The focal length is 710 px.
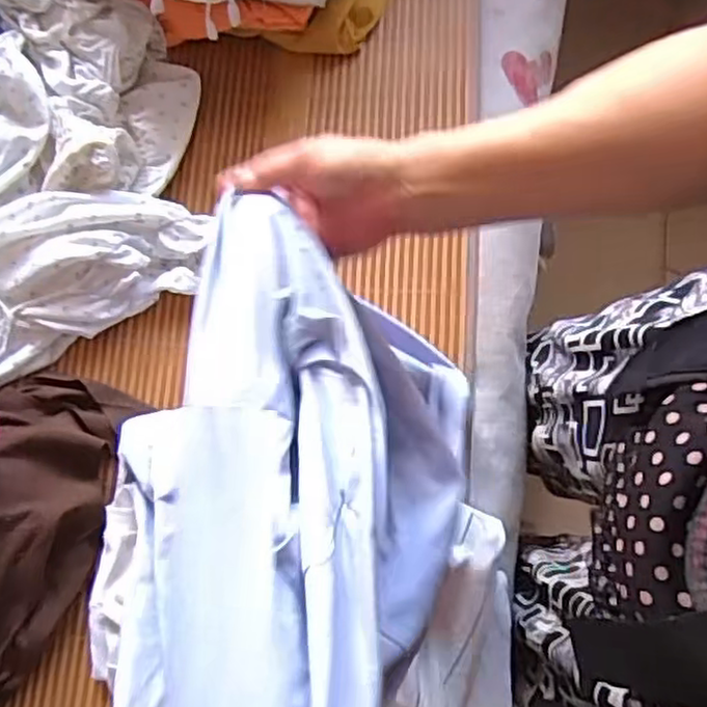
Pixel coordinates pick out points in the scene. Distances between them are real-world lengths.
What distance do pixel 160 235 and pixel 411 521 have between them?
34.6 centimetres

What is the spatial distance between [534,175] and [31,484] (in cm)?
44.7

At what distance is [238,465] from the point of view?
36.2cm

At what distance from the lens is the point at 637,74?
347 mm

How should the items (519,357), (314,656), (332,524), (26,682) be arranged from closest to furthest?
(314,656), (332,524), (26,682), (519,357)

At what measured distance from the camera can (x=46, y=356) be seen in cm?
61.6

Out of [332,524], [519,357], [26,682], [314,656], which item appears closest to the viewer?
[314,656]

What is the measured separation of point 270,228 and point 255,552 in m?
0.18

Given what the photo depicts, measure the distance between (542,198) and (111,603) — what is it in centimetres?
44.1

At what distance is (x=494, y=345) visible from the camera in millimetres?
646

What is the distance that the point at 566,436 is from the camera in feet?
1.79

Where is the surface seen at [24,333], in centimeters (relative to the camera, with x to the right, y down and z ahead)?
(-29.4, -1.8, 60.5)

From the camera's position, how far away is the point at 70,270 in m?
0.61

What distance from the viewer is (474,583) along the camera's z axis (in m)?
0.55

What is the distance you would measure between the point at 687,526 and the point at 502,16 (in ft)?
1.96

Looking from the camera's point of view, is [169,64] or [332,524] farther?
[169,64]

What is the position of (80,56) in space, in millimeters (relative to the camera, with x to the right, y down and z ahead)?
(-261, -283, 657)

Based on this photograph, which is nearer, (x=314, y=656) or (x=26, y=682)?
(x=314, y=656)

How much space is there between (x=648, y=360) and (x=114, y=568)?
0.43 meters

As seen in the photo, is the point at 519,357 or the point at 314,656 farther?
the point at 519,357

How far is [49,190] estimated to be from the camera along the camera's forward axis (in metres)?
0.61

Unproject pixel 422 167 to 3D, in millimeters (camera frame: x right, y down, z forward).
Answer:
(36, -102, 401)

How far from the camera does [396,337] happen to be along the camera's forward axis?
1.827 feet
